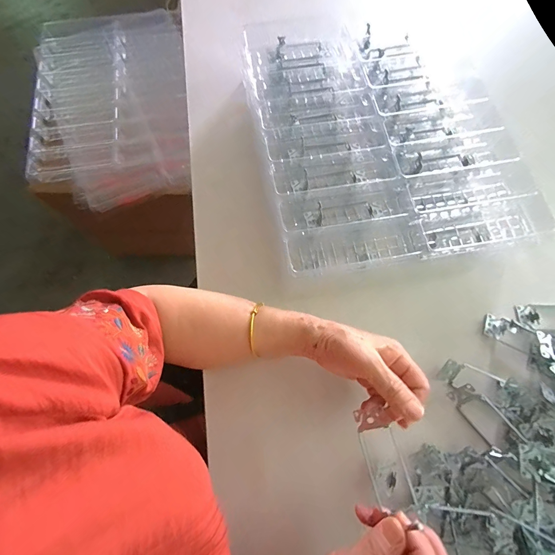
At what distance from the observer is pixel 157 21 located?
0.667 metres

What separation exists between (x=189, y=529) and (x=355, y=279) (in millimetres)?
311

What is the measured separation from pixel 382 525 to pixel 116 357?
275 millimetres

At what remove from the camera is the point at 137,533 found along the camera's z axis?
0.203 meters

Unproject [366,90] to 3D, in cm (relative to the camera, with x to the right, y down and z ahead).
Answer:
(13.6, -28.6, 44.2)

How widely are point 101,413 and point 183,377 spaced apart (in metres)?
0.440

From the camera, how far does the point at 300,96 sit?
0.447 meters

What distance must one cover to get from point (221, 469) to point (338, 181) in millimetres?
402

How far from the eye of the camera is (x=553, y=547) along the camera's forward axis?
0.325m

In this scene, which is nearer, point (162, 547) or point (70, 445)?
point (70, 445)

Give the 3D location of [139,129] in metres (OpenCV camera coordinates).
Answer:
(-0.293, -0.316, 0.611)

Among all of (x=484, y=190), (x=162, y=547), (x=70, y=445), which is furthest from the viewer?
(x=484, y=190)

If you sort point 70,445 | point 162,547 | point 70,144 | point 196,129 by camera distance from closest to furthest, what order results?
point 70,445 < point 162,547 < point 196,129 < point 70,144

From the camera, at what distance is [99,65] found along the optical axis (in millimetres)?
659

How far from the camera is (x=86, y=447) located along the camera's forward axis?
198 millimetres

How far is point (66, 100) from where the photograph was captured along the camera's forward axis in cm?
63.7

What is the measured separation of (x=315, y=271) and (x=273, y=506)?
289 mm

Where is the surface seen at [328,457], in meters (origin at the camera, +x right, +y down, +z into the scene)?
(0.064, 0.224, 0.384)

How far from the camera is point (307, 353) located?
1.187ft

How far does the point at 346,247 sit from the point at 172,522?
1.056 ft

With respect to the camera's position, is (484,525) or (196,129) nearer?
(484,525)

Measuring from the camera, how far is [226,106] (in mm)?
514
